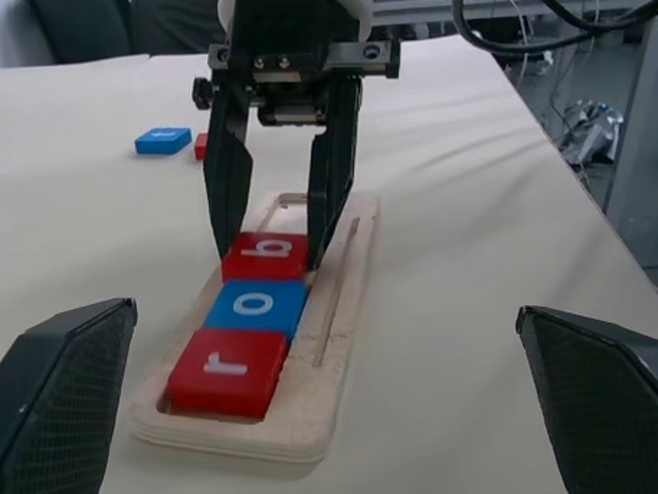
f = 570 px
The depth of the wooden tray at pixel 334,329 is 19.0 cm.
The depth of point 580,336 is 8.5 cm.
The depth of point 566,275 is 23.4 cm.
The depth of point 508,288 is 22.5 cm.
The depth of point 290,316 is 18.8 cm.
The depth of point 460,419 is 16.2 cm.
